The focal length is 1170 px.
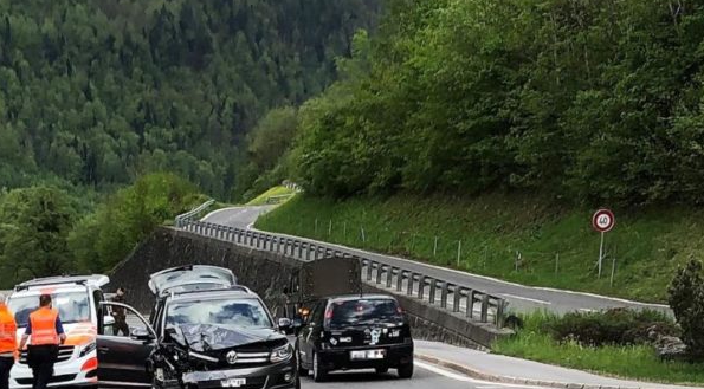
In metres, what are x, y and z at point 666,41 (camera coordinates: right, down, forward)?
(12.02, -5.84, 45.20)

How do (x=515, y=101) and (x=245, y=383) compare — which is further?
(x=515, y=101)

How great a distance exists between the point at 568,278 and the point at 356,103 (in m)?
32.7

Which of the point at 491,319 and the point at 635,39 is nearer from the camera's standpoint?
the point at 491,319

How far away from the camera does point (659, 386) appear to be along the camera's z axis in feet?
66.6

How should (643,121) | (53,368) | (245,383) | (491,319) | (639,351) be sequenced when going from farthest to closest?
(643,121), (491,319), (639,351), (53,368), (245,383)

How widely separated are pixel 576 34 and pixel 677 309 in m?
31.4

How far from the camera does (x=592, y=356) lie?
25026 mm

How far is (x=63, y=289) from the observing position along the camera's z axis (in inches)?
908

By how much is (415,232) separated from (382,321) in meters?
39.0

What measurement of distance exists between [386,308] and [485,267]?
27.9 metres

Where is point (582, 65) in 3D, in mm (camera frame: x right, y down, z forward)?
(9921, -5554, 50728)

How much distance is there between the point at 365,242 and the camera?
68.2m

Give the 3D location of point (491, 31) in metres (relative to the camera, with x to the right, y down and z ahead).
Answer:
(6.76, -7.92, 56.93)

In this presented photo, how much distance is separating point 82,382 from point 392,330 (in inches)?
239

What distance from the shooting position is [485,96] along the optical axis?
185ft

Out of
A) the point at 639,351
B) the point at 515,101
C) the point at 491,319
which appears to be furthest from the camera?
the point at 515,101

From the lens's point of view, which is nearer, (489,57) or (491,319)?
(491,319)

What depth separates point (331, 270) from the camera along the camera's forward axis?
3801 cm

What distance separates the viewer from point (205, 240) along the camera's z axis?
73883 millimetres

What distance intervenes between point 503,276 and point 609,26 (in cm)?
1133

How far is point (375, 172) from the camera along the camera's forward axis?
72028 millimetres

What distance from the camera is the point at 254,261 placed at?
6104 cm
